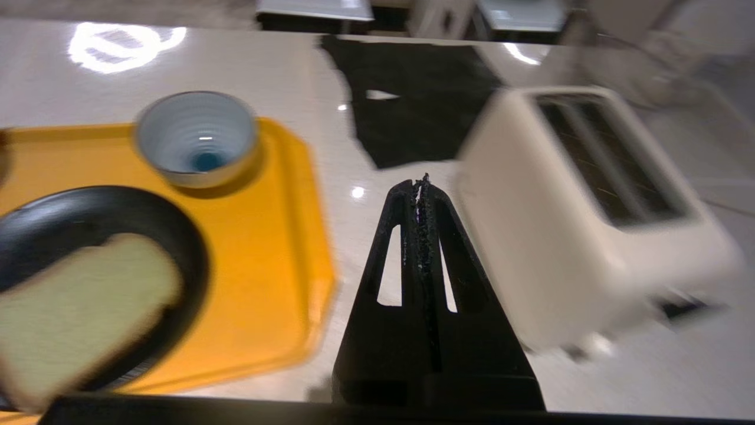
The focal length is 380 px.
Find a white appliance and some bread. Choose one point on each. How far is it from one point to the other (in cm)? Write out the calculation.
White appliance: pixel (601, 239), depth ≈ 26.5 cm
Bread: pixel (85, 307), depth ≈ 30.4 cm
Gap in the image plane ≈ 39.7 cm
Depth gap = 30.4 − 26.5 = 3.9 cm
Straight-line distance = √(gap in the image plane² + depth gap²) = √(39.7² + 3.9²) = 39.9 cm
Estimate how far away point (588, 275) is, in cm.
27.4
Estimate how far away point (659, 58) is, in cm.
66.9
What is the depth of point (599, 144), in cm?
31.5
